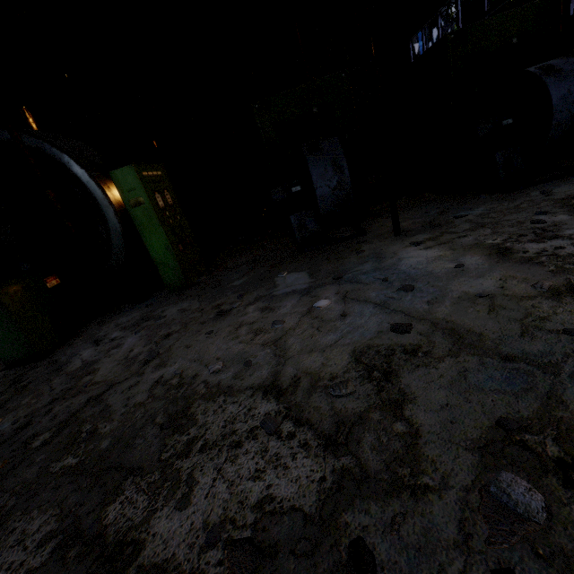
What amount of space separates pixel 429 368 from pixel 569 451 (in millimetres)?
828

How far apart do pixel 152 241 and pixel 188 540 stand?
4991 millimetres

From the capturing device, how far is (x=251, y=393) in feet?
8.11

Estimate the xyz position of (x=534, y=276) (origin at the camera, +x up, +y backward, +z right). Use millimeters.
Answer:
(100, -2777, 2400)

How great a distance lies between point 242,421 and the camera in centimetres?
221

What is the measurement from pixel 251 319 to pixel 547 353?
2.87 metres

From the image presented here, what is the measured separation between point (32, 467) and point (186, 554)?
6.21 feet

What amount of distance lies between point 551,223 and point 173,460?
4972 millimetres

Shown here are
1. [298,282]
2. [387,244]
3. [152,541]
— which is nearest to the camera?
[152,541]

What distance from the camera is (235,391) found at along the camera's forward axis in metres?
2.56

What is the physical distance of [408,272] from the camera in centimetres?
365

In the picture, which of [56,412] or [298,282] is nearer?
[56,412]

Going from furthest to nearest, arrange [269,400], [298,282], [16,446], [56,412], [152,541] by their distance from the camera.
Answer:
[298,282] → [56,412] → [16,446] → [269,400] → [152,541]

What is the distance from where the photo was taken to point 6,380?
171 inches

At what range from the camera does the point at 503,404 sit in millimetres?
1725

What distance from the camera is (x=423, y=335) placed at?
2.48 meters

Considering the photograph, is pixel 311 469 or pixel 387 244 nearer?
pixel 311 469

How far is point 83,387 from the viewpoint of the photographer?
343 centimetres

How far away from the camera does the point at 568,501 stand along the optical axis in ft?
4.09

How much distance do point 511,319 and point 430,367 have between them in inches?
33.7

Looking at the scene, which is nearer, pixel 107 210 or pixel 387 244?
pixel 387 244

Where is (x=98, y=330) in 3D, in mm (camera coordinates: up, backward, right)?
(-788, -5199, -3420)

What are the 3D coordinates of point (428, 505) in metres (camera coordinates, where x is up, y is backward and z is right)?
(-1.05, -1.38, 0.68)
